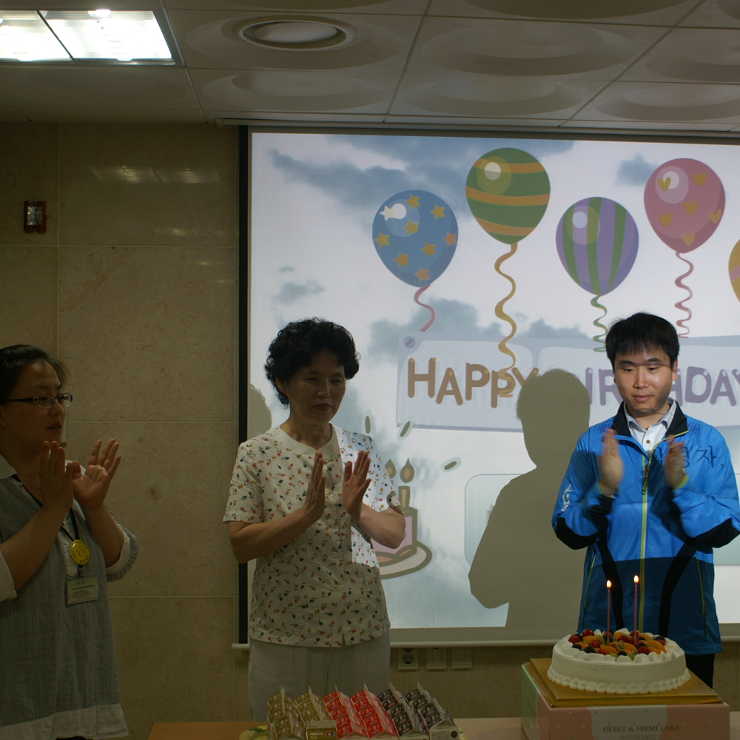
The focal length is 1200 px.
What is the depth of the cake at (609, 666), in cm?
236.0
